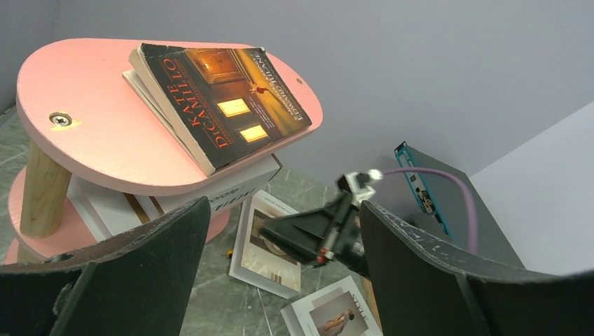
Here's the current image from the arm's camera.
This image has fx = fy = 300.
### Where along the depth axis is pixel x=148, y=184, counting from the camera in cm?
22.9

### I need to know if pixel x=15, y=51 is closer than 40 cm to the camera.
no

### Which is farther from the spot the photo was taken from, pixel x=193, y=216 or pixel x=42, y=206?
pixel x=42, y=206

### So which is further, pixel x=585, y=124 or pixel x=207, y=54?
pixel x=585, y=124

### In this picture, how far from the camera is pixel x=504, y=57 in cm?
71.6

